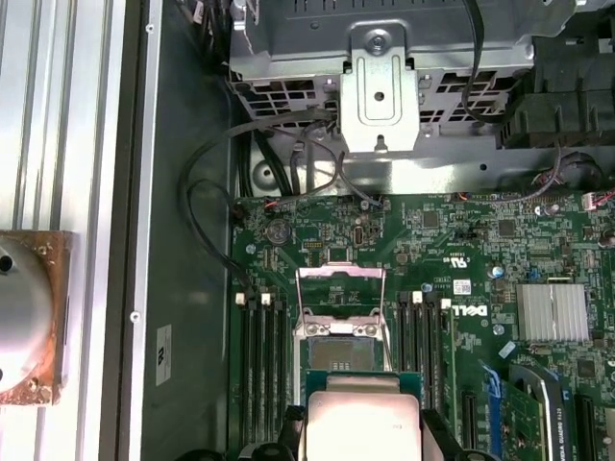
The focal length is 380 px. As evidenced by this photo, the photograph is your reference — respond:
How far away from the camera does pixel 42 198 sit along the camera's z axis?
36.9 cm

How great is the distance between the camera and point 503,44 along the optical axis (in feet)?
0.766

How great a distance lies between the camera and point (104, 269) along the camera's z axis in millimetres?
355

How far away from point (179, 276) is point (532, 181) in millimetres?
271

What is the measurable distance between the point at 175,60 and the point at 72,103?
0.242 meters

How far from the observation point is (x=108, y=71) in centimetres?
38.0

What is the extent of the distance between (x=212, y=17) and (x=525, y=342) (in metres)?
0.314

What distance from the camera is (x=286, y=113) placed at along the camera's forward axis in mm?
239

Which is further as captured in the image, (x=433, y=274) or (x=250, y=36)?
(x=433, y=274)

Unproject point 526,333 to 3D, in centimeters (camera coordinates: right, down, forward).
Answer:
(16.0, 7.3, 27.9)

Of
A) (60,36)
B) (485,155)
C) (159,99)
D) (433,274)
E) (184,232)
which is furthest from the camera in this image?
(60,36)

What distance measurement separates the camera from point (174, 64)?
0.671ft

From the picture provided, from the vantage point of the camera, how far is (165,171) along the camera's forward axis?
19.6 cm

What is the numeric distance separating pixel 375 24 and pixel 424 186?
13.5 centimetres

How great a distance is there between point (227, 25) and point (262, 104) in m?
0.061

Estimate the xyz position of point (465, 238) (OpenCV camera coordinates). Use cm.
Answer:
(12.4, 0.3, 30.0)

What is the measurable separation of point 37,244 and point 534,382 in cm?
41.7

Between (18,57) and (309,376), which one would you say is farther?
(18,57)

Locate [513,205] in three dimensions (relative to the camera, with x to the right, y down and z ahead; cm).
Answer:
(16.3, -2.3, 30.0)

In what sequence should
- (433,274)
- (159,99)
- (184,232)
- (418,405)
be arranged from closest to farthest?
(418,405) → (159,99) → (184,232) → (433,274)

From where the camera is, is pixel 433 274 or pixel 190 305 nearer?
pixel 190 305

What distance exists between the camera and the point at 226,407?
30.7 centimetres

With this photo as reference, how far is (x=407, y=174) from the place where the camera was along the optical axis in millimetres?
326
